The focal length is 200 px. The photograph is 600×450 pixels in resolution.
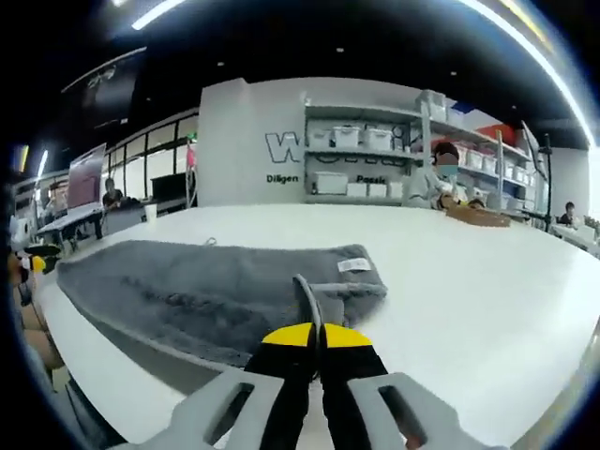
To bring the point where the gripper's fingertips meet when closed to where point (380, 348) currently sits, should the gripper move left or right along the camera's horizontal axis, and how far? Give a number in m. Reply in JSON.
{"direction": "right", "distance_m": 0.053}

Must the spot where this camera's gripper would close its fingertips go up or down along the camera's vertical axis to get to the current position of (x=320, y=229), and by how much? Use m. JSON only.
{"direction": "up", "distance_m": 0.068}

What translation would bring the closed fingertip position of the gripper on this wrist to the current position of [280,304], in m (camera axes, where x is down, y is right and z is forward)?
(0.026, -0.046, 0.089)

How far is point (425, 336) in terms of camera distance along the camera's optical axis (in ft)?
0.519

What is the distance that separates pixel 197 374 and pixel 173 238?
0.491 meters

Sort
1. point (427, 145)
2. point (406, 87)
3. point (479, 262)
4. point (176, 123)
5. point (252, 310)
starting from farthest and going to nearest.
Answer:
point (176, 123)
point (406, 87)
point (427, 145)
point (479, 262)
point (252, 310)

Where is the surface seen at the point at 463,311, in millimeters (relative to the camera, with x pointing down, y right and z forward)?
(99, 193, 180)

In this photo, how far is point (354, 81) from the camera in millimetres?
2316

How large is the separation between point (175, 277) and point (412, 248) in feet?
1.558

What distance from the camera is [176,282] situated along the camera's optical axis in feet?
0.807

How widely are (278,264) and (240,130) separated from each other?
290.7cm

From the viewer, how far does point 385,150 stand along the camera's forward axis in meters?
1.992

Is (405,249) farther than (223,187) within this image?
No

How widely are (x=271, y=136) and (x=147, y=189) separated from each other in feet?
10.776

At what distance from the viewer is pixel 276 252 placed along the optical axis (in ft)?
1.212

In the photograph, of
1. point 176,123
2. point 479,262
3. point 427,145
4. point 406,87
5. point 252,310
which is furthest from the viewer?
point 176,123

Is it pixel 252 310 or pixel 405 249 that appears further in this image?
pixel 405 249

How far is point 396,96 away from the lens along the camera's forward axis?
2.319m

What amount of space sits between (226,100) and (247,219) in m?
2.797

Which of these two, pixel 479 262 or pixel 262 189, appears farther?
pixel 262 189

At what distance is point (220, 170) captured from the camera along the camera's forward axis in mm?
2674

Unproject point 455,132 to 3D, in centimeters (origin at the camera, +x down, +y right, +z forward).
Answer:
(-150.2, 214.5, 207.7)

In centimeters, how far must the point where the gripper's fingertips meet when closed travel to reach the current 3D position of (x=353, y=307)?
9.5

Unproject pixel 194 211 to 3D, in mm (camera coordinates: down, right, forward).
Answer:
(-133, -696, 1038)

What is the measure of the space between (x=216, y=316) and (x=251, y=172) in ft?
9.326

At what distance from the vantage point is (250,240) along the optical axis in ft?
1.559

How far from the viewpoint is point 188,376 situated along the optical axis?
0.108 metres
